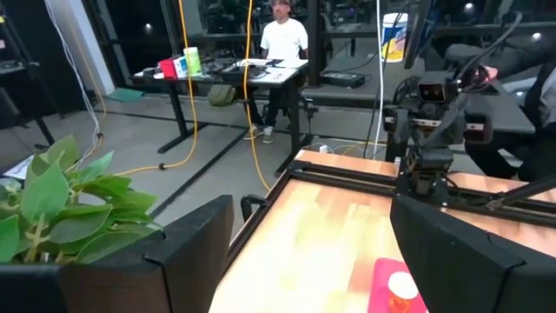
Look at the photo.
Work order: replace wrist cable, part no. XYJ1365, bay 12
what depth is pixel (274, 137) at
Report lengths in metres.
3.03
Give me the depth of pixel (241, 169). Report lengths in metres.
2.57
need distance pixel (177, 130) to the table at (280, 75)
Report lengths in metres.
1.77
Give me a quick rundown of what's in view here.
It's an indoor workspace with a wooden tabletop up front, dark rails along its edge and a black robotic-looking device mounted on the right. A leafy plant sits at the left, and two dark gripper fingers show at the bottom. Someone is at a desk in the background, with cables hanging down and large dark windows behind.
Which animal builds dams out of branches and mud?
Beavers do.
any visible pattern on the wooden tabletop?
Yes, it has blocky patches of lighter and darker wood tone.
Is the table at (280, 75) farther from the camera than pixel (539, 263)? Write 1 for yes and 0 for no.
1
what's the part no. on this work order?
XYJ1365
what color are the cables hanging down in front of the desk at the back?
They're orange-yellow.
